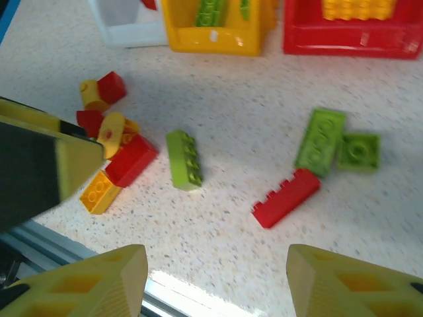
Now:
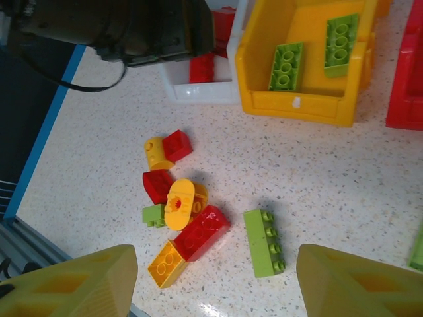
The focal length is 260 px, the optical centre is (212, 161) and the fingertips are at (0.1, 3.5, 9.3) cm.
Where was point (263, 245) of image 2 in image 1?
[180, 159]
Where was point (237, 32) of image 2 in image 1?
out of view
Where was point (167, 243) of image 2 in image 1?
[98, 172]
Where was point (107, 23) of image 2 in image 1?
out of view
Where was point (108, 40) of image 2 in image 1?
out of view
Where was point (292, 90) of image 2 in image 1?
[211, 26]
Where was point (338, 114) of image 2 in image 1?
[246, 44]
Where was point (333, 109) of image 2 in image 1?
[242, 39]
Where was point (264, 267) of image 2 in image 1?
[181, 178]
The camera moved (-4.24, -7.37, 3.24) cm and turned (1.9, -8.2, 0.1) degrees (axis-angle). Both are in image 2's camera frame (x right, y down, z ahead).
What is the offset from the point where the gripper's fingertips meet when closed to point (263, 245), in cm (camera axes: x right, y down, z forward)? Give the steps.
Same point in image 1: (180, 159)
Lens distortion: small
Corrected for the turn = (180, 159) rotated by (-1.9, 8.2, -0.1) degrees = (217, 168)
Parallax in y = 168 - 245 = -77 px
Pixels from centre = 168 - 161 = 7 px
Depth = (focal length × move down - pixels from centre × move ahead) / parallax = (260 × (-7.37) - 7 × 3.24) / (-77) = (-1916.2 - 22.68) / (-77) = -1938.88 / (-77) = 25.2 cm
Right of the camera = (x - centre x) × depth / focal length = (263 - 212) × 25.2 / 260 = 4.9 cm
Down from the camera = (y - centre y) × depth / focal length = (245 - 161) × 25.2 / 260 = 8.1 cm
Offset = (right, down, depth) - fingertips = (4.9, 8.1, 25.2) - (0.1, 3.5, 9.3) = (4.8, 4.6, 15.9) cm
If I closed now, would that point be between the fingertips? no
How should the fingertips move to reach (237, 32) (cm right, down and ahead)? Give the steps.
Same point in image 1: out of view, so can't triangulate
Depth ≈ 28.1 cm
Right of the camera = (x - centre x) × depth / focal length = (237 - 212) × 28.1 / 260 = 2.7 cm
Down from the camera = (y - centre y) × depth / focal length = (32 - 161) × 28.1 / 260 = -13.9 cm
Offset = (right, down, depth) - fingertips = (2.7, -13.9, 28.1) - (0.1, 3.5, 9.3) = (2.6, -17.4, 18.8) cm
If I closed now, would that point be between the fingertips? no
